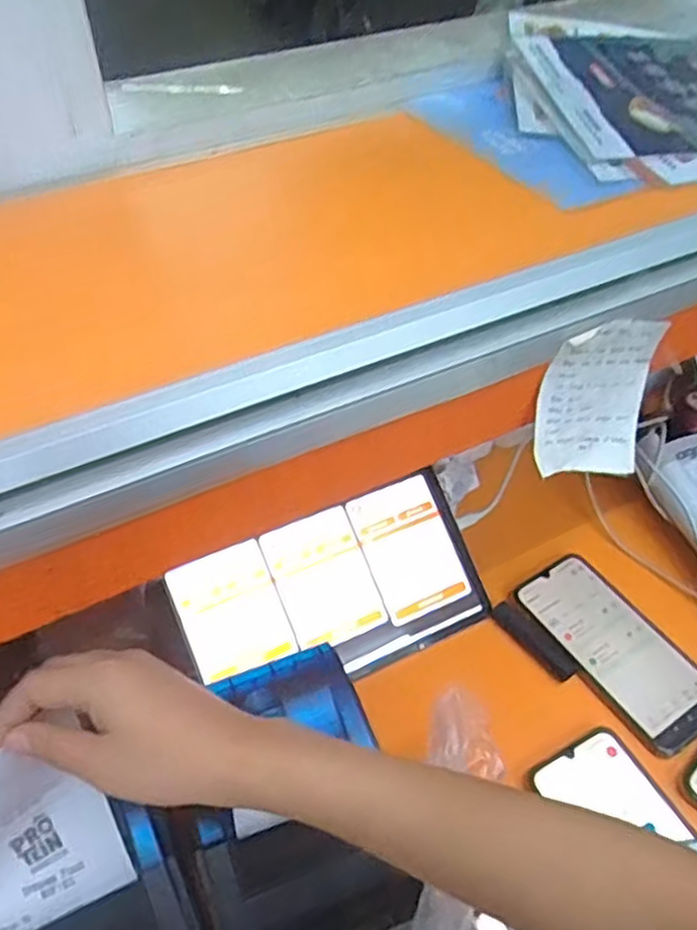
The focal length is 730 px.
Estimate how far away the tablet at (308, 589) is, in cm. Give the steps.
Edges: (189, 651), (463, 543)
Physical size ~ 23.8 cm
Size in the image = sqrt((463 - 189)**2 + (651 - 543)**2) = 295 px
Depth = focal length * physical size / size in the image = 730 * 23.8 / 295 = 58.9 cm
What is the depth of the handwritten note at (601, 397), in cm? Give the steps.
Edges: (617, 319), (580, 473)
Physical size ~ 8.9 cm
Size in the image = sqrt((617 - 580)**2 + (473 - 319)**2) = 158 px
Depth = focal length * physical size / size in the image = 730 * 8.9 / 158 = 41.1 cm
